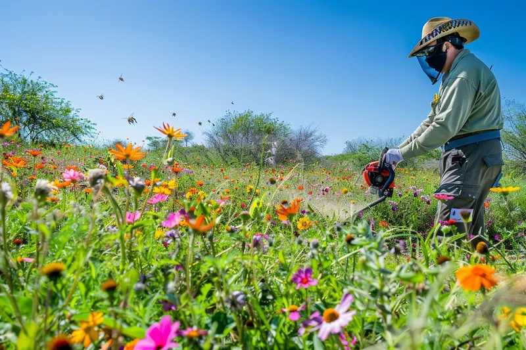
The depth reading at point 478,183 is 2.23 m.
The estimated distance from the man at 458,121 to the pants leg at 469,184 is 0.39 m.
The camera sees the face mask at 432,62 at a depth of 2.43 m.
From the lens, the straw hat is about 2.35 m away.
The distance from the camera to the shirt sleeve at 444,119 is 2.15 m.
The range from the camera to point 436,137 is 2.22 m.
